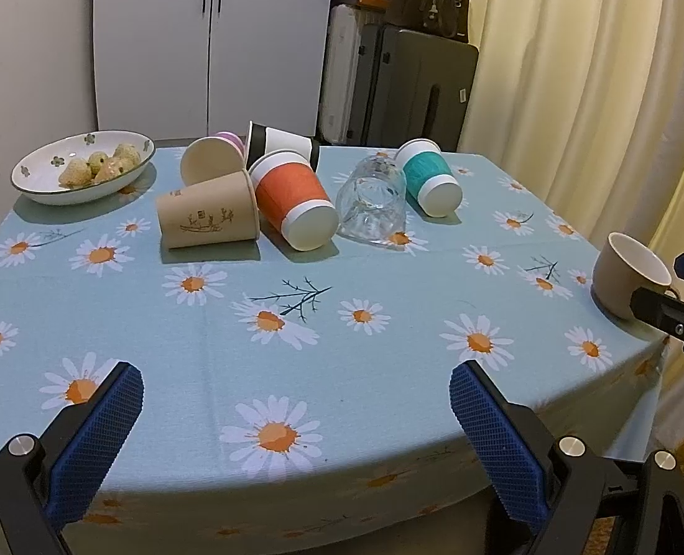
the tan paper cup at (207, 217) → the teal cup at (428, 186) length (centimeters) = 26.5
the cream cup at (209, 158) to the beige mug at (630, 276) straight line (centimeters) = 48.8
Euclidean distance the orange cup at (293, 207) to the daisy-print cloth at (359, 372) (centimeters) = 16.1
